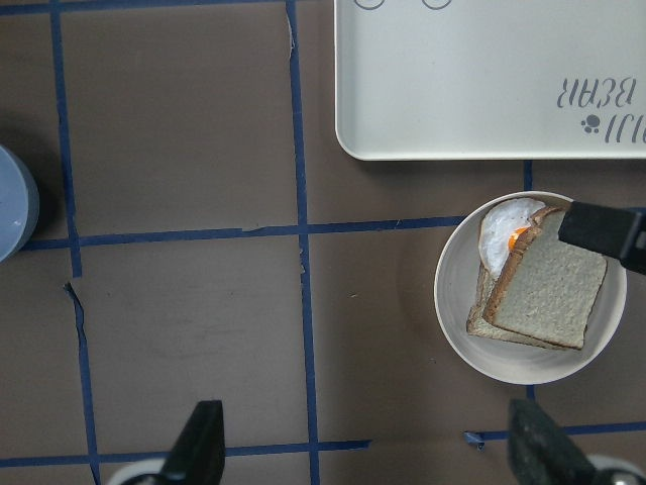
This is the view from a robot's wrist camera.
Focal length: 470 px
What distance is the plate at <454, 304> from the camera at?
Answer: 19.6 in.
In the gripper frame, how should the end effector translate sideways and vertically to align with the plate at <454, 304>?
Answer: Right: 4.9 in and down: 1.7 in.
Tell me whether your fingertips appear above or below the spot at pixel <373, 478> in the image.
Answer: Above.
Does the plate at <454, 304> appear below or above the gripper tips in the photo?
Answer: Above.
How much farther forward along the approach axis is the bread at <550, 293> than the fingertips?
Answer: 12.0 in.
